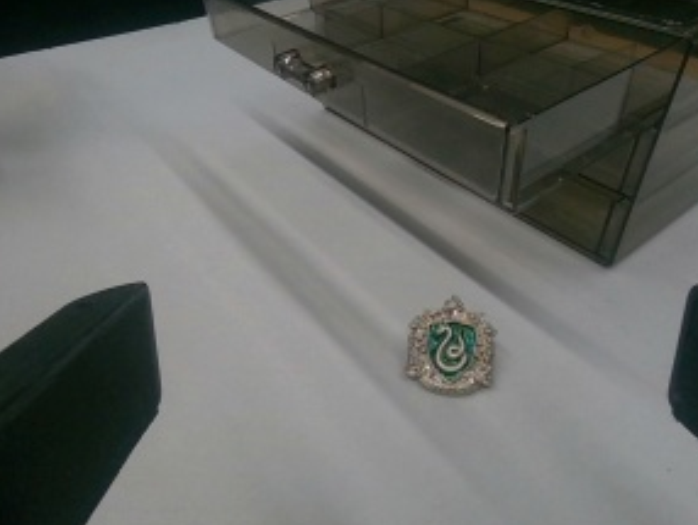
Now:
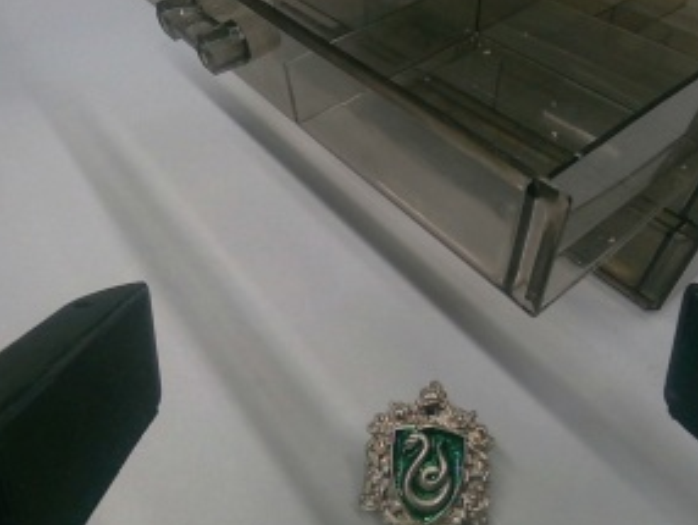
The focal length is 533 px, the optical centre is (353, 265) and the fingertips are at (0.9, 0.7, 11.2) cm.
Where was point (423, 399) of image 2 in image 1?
[447, 306]
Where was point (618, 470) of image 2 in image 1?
[583, 356]
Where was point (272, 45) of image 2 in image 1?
[349, 79]
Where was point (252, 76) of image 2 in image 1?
[336, 98]
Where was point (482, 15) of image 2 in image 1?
[481, 66]
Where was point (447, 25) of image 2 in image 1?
[458, 72]
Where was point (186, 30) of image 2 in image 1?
[294, 71]
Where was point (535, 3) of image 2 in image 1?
[519, 58]
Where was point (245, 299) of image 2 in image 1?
[314, 260]
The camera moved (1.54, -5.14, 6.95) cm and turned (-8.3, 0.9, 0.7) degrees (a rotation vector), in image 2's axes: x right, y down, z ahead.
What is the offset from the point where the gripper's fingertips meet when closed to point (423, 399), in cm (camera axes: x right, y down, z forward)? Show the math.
Match in image 1: (447, 306)
Lens distortion: small
With the camera's turn undone = (447, 306) rotated by (8.3, -0.9, -0.7) degrees = (438, 228)
Disparity in y = 228 - 399 = -171 px
Pixels from centre = 228 - 265 = -37 px
Depth = (focal length * move down - pixels from centre * move ahead) / disparity = (533 * (-5.14) - (-37) * 6.95) / (-171) = (-2739.62 - (-257.15)) / (-171) = -2482.47 / (-171) = 14.5 cm
Right of the camera = (x - centre x) * depth / focal length = (423 - 353) * 14.5 / 533 = 1.9 cm
Down from the camera = (y - centre y) * depth / focal length = (399 - 265) * 14.5 / 533 = 3.6 cm
From the fingertips = (right, down, depth) - fingertips = (1.9, 3.6, 14.5) - (0.9, 0.7, 11.2) = (1.0, 2.9, 3.3) cm
Would the fingertips close on that exact spot? no
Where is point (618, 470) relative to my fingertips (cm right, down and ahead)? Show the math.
Match in image 1: (583, 356)
Lens distortion: small
With the camera's turn undone = (583, 356) rotated by (8.3, -0.9, -0.7) degrees = (571, 275)
Disparity in y = 275 - 470 = -195 px
Pixels from centre = 275 - 265 = 10 px
Depth = (focal length * move down - pixels from centre * move ahead) / disparity = (533 * (-5.14) - 10 * 6.95) / (-195) = (-2739.62 - 69.5) / (-195) = -2809.12 / (-195) = 14.4 cm
Right of the camera = (x - centre x) * depth / focal length = (618 - 353) * 14.4 / 533 = 7.2 cm
Down from the camera = (y - centre y) * depth / focal length = (470 - 265) * 14.4 / 533 = 5.5 cm
From the fingertips = (right, down, depth) - fingertips = (7.2, 5.5, 14.4) - (0.9, 0.7, 11.2) = (6.3, 4.8, 3.2) cm
Would the fingertips close on that exact spot? no
